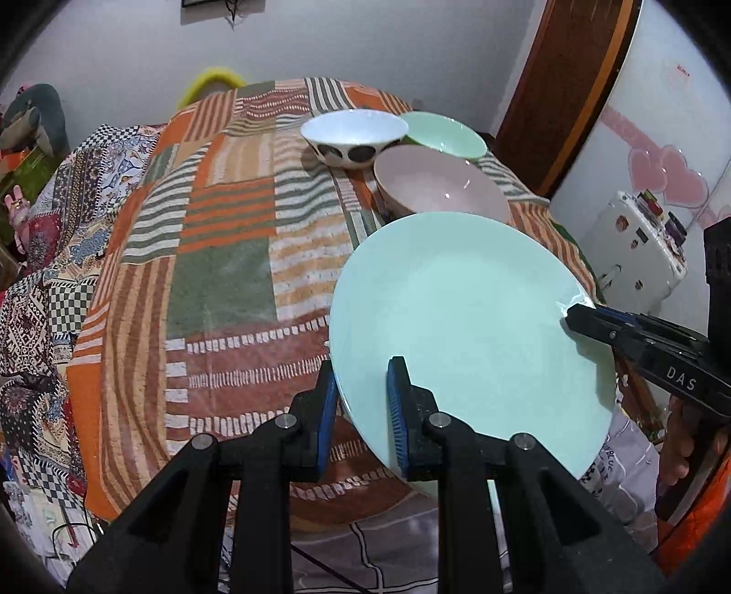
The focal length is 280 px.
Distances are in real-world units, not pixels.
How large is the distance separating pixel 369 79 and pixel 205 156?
146.2 centimetres

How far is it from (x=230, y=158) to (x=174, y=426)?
0.360 metres

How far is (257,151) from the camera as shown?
1.184 feet

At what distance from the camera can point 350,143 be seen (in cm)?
28.4

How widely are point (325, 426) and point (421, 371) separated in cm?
6.2

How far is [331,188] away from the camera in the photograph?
1.011ft

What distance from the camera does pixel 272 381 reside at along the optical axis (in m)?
0.208

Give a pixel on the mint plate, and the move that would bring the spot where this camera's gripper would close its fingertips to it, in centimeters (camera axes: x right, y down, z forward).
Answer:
[466,320], offset (5.5, -2.1, 1.7)

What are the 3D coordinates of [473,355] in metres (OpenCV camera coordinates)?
(0.056, 0.031, 0.137)

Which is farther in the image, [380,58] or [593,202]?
[380,58]

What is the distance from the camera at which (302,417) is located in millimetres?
80

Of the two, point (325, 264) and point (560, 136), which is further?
point (560, 136)

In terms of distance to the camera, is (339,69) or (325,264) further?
(339,69)

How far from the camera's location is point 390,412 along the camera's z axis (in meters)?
0.103

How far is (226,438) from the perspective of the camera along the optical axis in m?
0.173

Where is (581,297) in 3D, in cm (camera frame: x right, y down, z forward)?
(15.4, 0.2, 15.8)

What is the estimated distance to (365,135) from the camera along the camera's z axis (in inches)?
14.71

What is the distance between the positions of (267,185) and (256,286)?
0.155m

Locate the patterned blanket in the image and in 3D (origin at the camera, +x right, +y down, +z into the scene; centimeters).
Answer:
[219, 256], at (-15.0, -4.0, 25.8)
